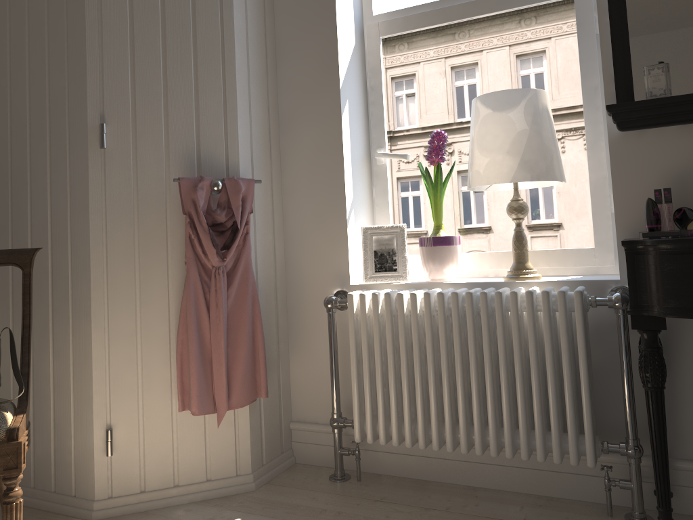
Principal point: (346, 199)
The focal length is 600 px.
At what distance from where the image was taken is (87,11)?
2082 mm

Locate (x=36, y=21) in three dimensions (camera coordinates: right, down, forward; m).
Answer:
(-1.14, -0.66, 2.19)

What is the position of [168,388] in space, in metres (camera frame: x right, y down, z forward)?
(-0.62, 0.65, 2.06)

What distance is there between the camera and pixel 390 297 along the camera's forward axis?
6.76 feet

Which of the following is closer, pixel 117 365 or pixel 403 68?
pixel 117 365

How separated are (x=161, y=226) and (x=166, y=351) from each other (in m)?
0.43

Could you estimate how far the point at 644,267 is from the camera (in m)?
1.54

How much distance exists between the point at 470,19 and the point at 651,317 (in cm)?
137

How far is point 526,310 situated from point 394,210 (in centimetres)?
77

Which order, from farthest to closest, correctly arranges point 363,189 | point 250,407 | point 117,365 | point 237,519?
point 363,189, point 250,407, point 117,365, point 237,519

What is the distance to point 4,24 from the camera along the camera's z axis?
2276mm

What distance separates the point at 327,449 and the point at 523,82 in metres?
1.60

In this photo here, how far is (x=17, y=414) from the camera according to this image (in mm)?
1569

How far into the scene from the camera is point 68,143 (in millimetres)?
2095

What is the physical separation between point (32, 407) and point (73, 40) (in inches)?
51.4

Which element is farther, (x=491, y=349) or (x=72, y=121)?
(x=72, y=121)

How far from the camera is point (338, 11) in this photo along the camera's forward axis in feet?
7.87

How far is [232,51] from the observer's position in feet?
7.34

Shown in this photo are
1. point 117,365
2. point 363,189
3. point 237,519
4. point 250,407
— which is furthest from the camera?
point 363,189

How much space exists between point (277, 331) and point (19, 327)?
3.06ft

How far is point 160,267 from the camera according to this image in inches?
82.2

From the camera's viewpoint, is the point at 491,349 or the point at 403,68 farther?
the point at 403,68

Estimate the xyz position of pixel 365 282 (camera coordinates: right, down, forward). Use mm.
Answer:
(71, 315, 2291)
